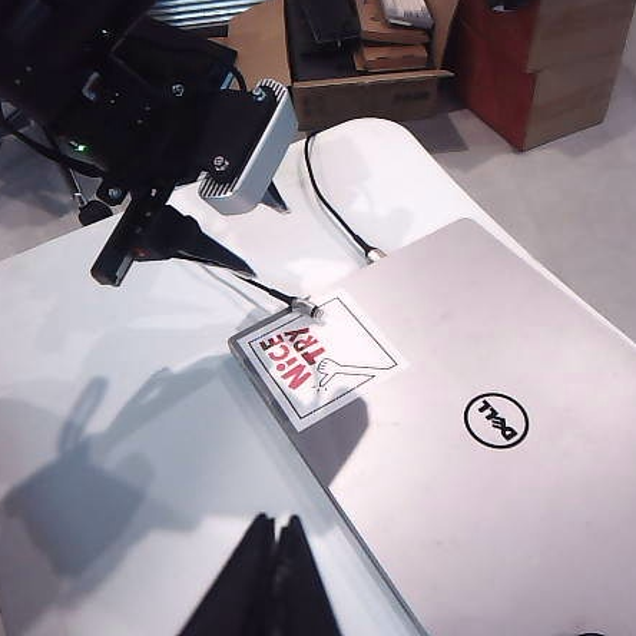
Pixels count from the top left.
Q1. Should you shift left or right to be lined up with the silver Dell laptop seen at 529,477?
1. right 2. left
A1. 1

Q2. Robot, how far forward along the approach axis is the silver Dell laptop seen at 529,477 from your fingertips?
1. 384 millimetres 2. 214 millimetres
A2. 2

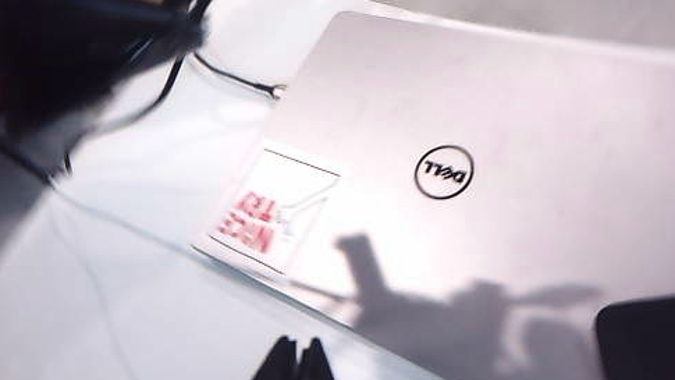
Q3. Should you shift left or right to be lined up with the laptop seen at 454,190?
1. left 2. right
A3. 2

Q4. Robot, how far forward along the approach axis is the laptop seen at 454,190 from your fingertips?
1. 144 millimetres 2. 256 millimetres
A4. 2

